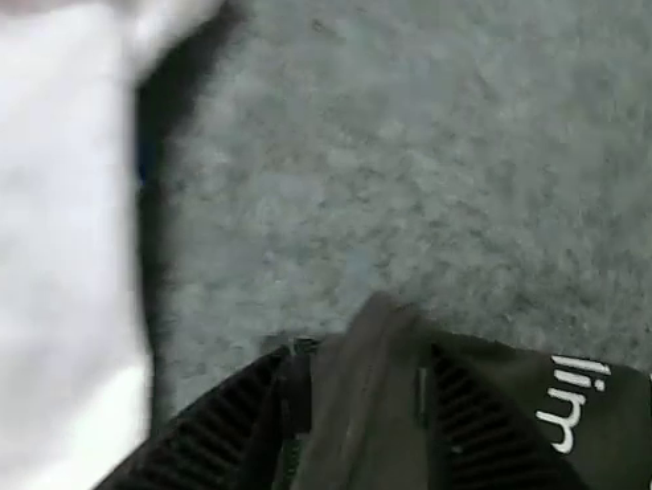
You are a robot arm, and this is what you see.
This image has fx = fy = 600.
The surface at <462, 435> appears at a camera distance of 9.6 centimetres.
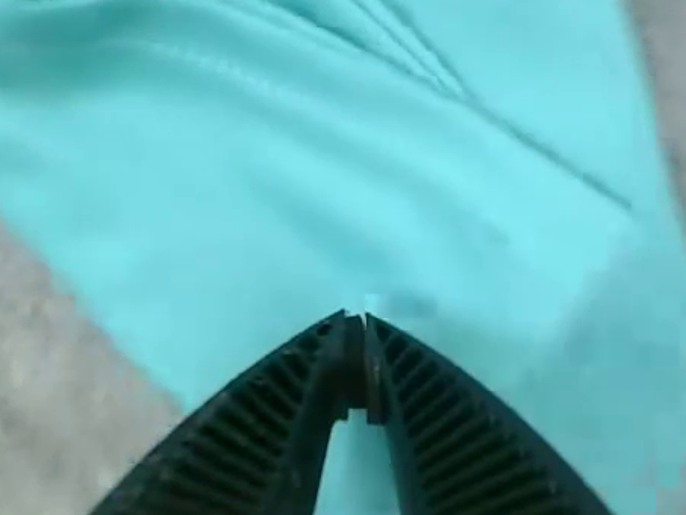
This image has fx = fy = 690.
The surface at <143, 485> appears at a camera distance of 9.1 centimetres.
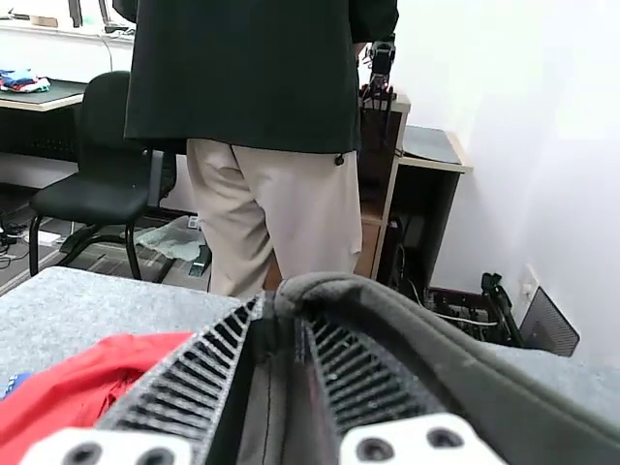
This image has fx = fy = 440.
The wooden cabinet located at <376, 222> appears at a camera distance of 126.4 centimetres.
